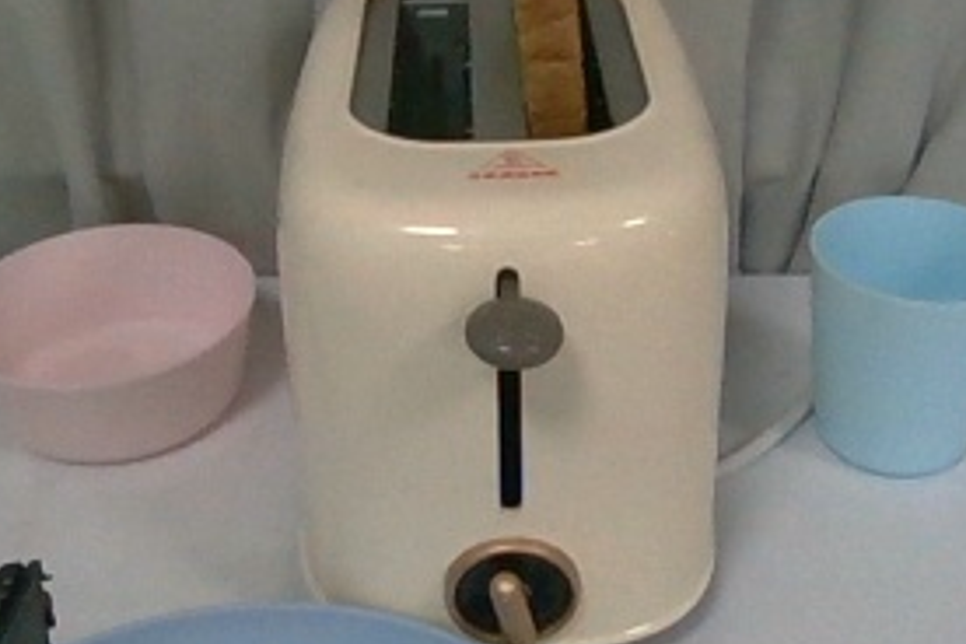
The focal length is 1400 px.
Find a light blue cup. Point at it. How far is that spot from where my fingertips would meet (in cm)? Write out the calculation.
Where the fingertips would meet: at (559, 571), depth ≈ 10.0 cm
Light blue cup: at (880, 362), depth ≈ 48.3 cm
Ahead = object depth - fingertip depth = 48.3 - 10.0 = 38.3 cm
Right of the fingertips ≈ 14.1 cm
Down from the fingertips ≈ 1.3 cm
Distance = √(ahead² + right² + down²) = √(38.3² + 14.1² + 1.3²) = 40.8 cm
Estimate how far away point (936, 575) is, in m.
0.467
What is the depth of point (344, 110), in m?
0.410
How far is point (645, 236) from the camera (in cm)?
36.4
